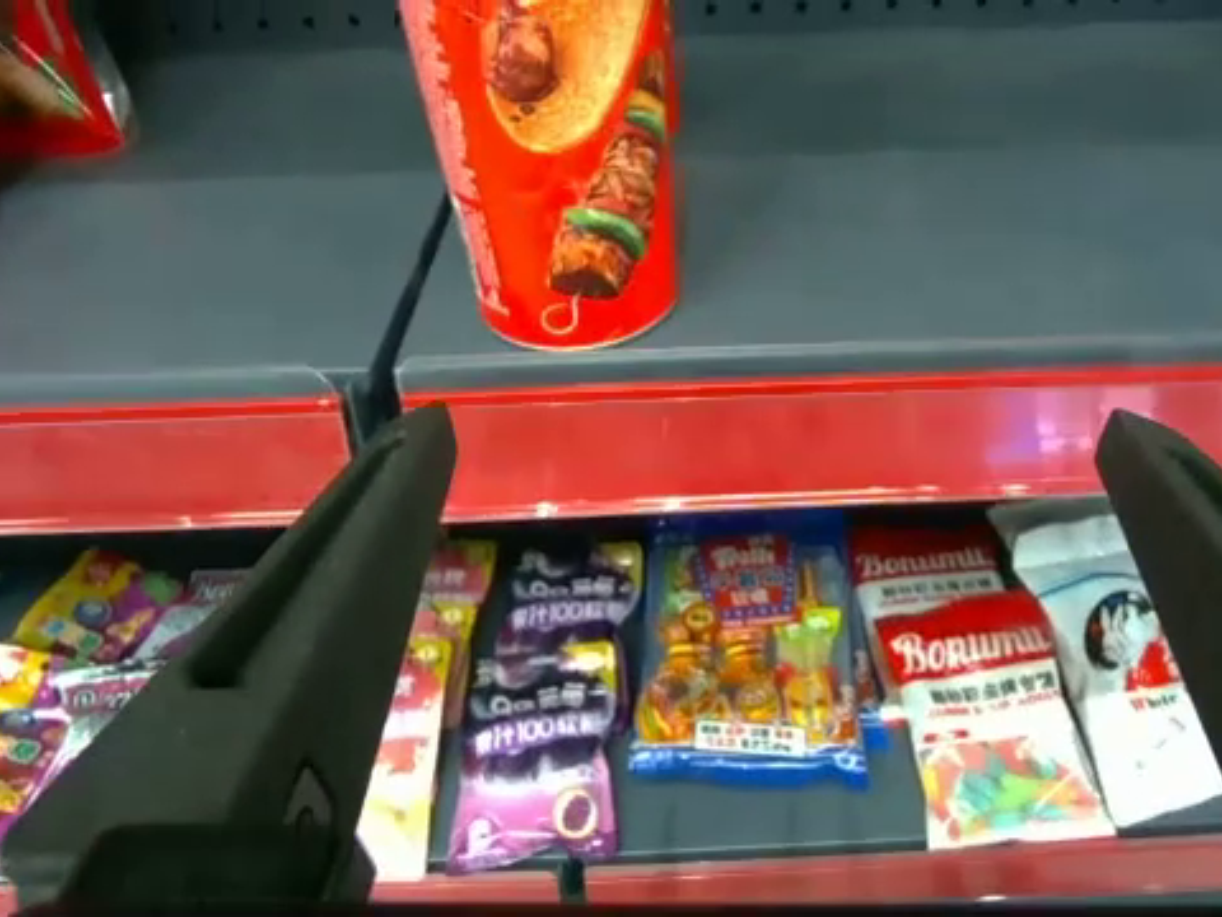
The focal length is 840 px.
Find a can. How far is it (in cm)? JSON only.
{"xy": [543, 72], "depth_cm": 20.0}
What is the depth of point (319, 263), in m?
0.295
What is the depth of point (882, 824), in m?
0.553
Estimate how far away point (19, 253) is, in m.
0.306
